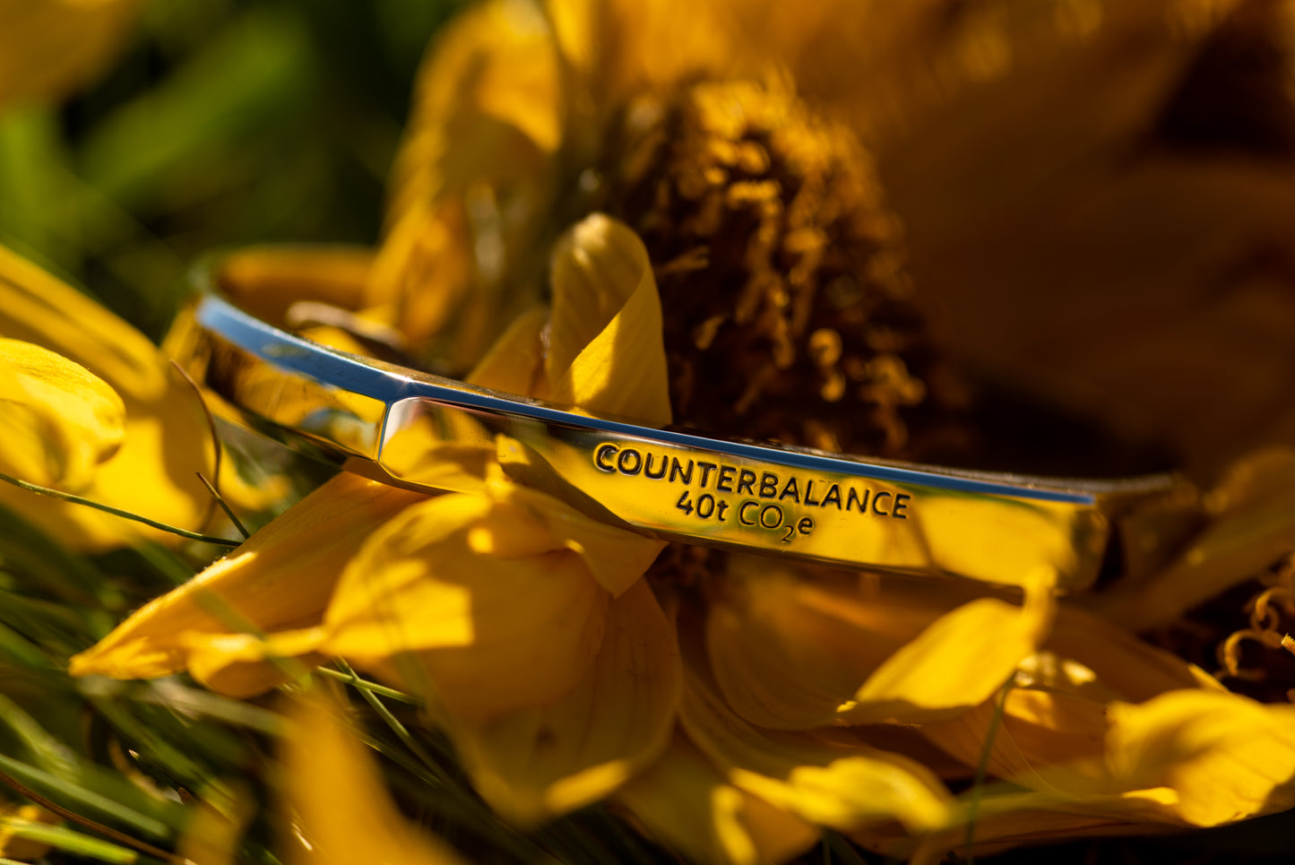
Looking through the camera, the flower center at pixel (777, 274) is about 4.6 in away.
